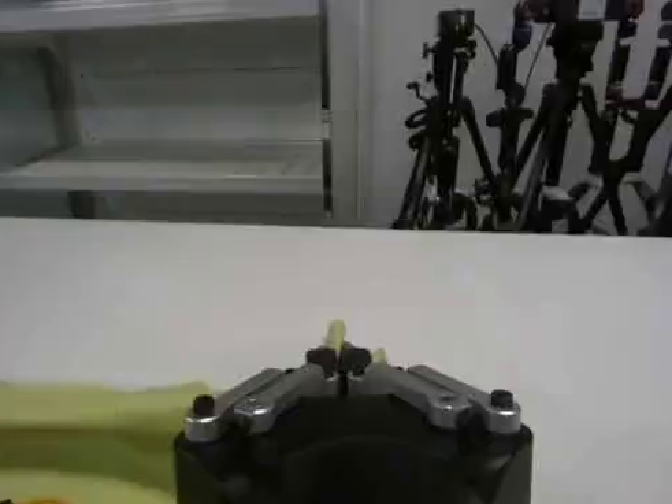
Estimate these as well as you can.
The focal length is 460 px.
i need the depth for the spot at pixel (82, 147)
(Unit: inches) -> 55.9in
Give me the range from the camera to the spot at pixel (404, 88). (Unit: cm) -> 139.5cm
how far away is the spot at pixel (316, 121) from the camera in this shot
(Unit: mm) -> 1333mm
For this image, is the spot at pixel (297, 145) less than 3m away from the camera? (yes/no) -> yes
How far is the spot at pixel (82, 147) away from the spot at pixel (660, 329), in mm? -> 1551mm
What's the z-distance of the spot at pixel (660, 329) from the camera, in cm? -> 36.1cm
